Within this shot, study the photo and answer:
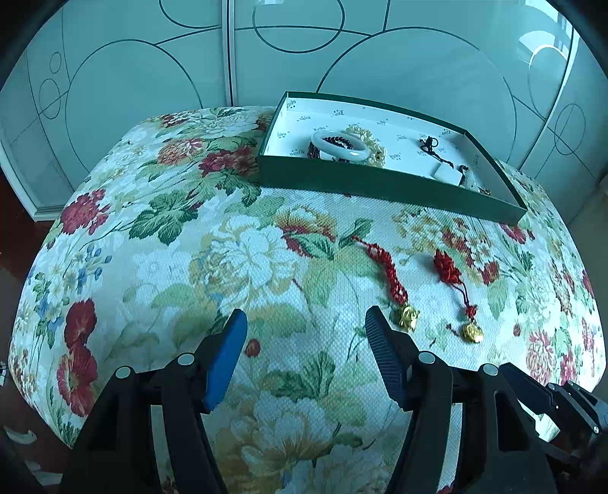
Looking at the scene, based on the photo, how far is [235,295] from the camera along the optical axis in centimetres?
15.0

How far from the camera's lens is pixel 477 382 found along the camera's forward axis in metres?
0.06

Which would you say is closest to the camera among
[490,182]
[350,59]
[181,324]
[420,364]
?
[420,364]

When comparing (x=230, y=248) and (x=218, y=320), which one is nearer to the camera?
(x=218, y=320)

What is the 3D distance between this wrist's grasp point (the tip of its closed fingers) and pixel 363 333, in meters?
0.04

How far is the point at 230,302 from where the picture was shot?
0.15 metres

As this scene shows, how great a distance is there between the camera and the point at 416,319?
14.6 centimetres

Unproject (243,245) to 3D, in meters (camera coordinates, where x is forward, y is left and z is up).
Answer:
(0.173, 0.048, 0.007)

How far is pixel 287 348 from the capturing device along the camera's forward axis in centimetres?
13.3

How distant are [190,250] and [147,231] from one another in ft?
0.18

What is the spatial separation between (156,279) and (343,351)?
0.472 ft

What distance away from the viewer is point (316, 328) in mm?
142

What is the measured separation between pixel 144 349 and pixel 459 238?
11.20 inches

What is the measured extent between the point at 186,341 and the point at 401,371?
4.98 inches

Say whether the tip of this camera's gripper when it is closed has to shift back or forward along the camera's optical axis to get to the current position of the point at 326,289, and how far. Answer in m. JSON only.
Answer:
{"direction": "forward", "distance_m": 0.027}

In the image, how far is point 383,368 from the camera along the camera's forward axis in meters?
0.09

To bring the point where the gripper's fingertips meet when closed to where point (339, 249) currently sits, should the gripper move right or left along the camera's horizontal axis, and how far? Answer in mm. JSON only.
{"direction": "right", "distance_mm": 26}

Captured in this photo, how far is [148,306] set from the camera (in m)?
0.14

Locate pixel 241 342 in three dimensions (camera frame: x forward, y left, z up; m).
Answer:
(0.106, 0.032, -0.044)

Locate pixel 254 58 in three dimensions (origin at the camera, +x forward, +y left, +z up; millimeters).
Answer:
(292, 91, 343)

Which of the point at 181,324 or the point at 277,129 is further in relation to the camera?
the point at 277,129

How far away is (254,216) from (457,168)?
11.63 inches

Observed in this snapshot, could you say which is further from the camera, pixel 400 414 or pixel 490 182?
pixel 490 182

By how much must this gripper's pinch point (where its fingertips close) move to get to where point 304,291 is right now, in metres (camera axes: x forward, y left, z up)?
(0.025, 0.001, 0.010)

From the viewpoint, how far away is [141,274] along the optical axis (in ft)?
0.49

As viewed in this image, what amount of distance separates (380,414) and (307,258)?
0.12 m

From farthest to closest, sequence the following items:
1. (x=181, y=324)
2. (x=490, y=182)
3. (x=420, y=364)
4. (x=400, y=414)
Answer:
1. (x=490, y=182)
2. (x=181, y=324)
3. (x=400, y=414)
4. (x=420, y=364)
